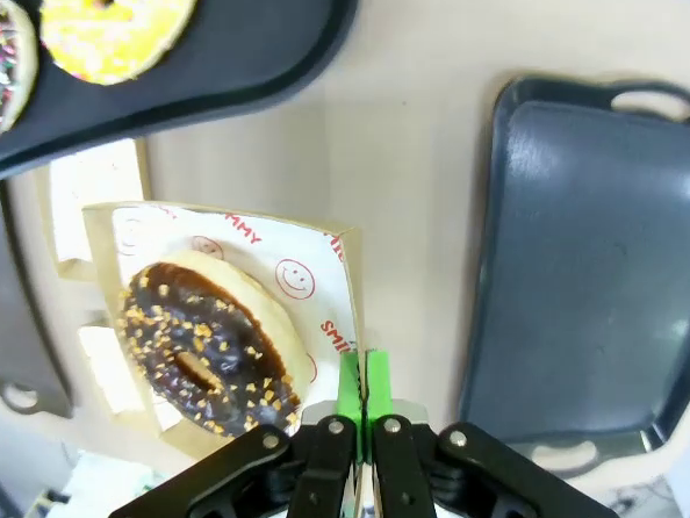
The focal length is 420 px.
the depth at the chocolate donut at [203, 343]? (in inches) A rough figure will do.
6 inches
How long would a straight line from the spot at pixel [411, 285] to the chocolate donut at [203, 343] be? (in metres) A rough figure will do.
0.23 metres
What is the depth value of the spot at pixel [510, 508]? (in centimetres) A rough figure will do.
8 centimetres
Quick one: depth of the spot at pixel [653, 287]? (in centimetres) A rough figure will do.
32 centimetres
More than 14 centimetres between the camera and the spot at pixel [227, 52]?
yes
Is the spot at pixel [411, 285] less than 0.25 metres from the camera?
no
